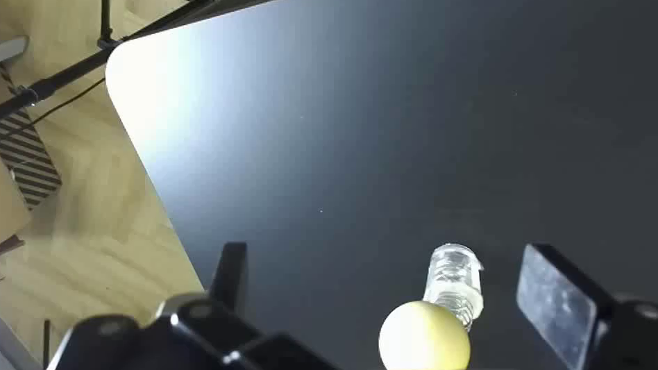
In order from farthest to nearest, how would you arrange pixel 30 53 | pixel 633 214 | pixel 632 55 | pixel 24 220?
pixel 24 220 → pixel 30 53 → pixel 633 214 → pixel 632 55

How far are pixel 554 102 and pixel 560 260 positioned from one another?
359 mm

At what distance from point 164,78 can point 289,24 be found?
17.1 centimetres

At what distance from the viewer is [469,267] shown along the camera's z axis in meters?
0.56

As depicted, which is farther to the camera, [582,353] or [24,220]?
[24,220]

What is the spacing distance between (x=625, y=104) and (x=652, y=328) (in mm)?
396

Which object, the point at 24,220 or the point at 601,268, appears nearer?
the point at 601,268

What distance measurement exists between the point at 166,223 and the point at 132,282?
0.53 meters

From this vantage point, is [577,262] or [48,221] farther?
[48,221]

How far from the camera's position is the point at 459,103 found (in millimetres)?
493

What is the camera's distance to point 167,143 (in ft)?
2.07

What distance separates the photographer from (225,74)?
22.03 inches

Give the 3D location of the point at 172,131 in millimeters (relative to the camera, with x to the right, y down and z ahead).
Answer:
(-193, -66, 619)

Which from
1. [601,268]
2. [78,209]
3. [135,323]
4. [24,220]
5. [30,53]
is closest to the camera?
[135,323]

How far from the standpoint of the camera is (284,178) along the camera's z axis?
60.2cm

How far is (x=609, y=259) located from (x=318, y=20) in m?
0.37

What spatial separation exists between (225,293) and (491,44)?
0.40 m

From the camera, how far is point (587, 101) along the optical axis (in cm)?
45.9

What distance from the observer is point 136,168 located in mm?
2153

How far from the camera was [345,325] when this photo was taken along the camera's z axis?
69.9 cm

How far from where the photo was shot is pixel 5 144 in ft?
6.96

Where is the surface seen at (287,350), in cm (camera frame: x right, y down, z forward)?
(-0.8, 3.0, 9.2)

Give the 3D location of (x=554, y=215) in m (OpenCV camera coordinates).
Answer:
(0.222, 0.031, 0.520)
